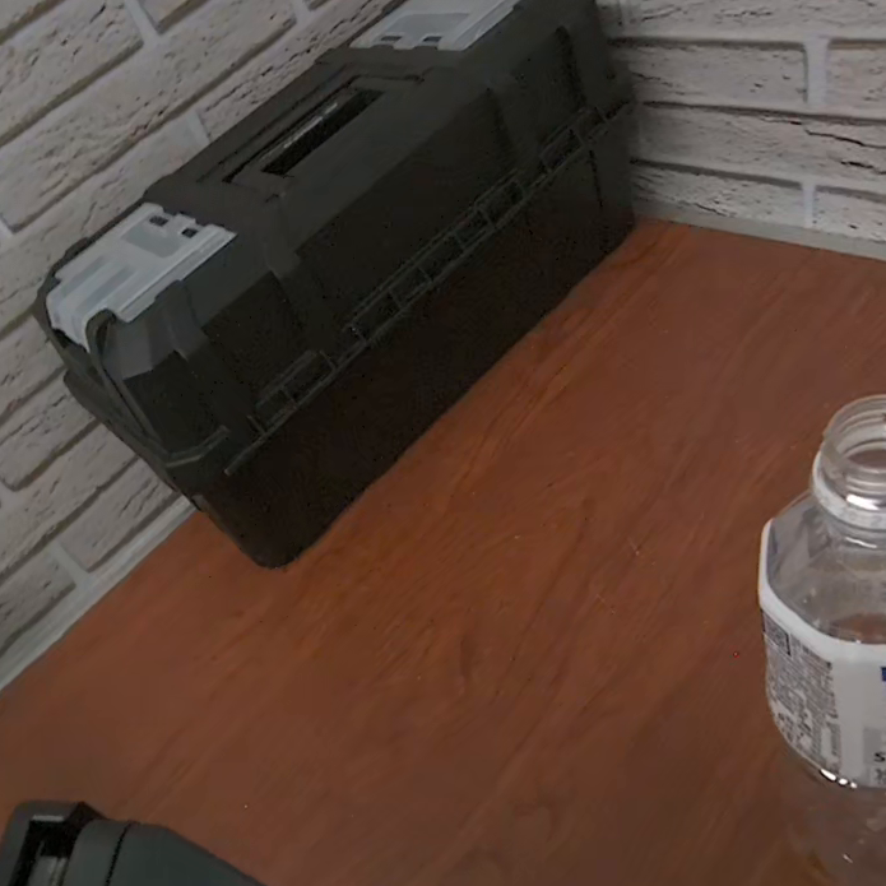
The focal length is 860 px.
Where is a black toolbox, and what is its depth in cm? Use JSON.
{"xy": [314, 284], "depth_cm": 50.1}
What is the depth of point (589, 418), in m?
0.565
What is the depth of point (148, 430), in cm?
50.2
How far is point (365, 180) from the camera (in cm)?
51.3
